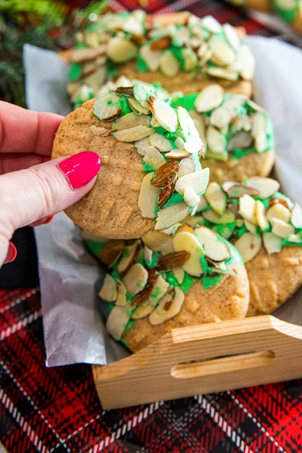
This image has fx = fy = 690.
camera to the white almond slice at pixel [148, 197] distance pls
A: 39.2 centimeters
B: 28.0 centimeters

B

Tell me how far into the scene the red nail polish at pixel [80, 168] sits, measured from the camera.
A: 40.5 centimeters
B: 59.2 centimeters
C: 27.7 centimeters

C

depth from camera for the cut-out handle slot at pixel [222, 364]
A: 15.6 centimeters
B: 7.5 centimeters
C: 32.1 centimeters
D: 66.2 centimeters

C

Estimate how far from the lens pixel [32, 203] is.
A: 78.6 centimeters
B: 26.6 centimeters
C: 45.7 centimeters

B

How far away does pixel [0, 141] sit from the point where this was shot?
A: 313.5 centimeters
B: 32.7 centimeters
C: 69.5 centimeters
D: 147.6 centimeters

B

The cut-out handle slot at pixel [222, 364] is how far from pixel [0, 141]?
A: 31.9 centimeters
B: 147.9 centimeters
C: 68.7 centimeters
D: 14.8 centimeters

D

depth of pixel [123, 337]
A: 56.3 centimeters
B: 33.1 centimeters

B

